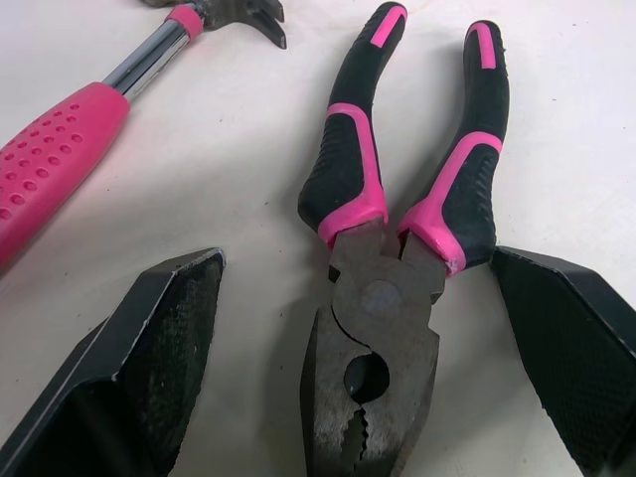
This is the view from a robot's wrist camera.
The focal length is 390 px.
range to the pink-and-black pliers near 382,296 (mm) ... 78
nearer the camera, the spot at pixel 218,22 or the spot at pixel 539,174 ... spot at pixel 539,174
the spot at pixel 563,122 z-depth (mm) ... 122
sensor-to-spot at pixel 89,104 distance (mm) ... 107
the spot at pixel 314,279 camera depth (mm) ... 100
